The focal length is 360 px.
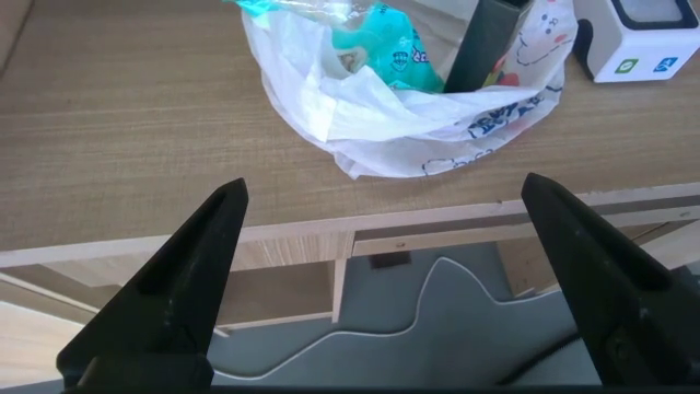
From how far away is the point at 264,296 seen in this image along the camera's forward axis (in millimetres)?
780

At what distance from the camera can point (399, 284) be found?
971 mm

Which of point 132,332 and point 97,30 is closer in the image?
point 132,332

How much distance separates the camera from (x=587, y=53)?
1.239ft

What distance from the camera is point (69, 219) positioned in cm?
26.3

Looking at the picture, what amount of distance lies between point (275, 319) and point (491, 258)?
635 mm

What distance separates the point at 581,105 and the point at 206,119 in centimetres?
37.1

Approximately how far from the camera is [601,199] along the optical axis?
1.058ft

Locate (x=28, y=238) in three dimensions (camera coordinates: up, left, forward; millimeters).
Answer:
(-24, 238, 255)

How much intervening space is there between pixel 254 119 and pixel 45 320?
31.6 cm

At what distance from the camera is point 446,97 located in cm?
26.0

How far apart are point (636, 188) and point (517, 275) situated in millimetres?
701

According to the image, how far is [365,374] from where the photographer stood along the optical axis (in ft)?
2.81

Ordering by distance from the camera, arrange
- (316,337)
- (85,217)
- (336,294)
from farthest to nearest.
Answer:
1. (316,337)
2. (336,294)
3. (85,217)

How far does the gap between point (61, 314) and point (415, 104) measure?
422 millimetres

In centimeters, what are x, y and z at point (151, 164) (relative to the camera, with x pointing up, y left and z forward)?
(3.3, 16.8, 29.1)

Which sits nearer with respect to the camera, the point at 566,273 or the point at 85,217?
the point at 566,273

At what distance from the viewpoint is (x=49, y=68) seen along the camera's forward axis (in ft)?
1.10

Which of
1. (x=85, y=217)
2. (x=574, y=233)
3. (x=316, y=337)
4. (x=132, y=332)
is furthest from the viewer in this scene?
(x=316, y=337)

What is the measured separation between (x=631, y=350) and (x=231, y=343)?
2.993ft

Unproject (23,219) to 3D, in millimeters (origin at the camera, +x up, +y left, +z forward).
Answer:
(-10, 248, 260)

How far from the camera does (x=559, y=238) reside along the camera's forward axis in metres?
0.11
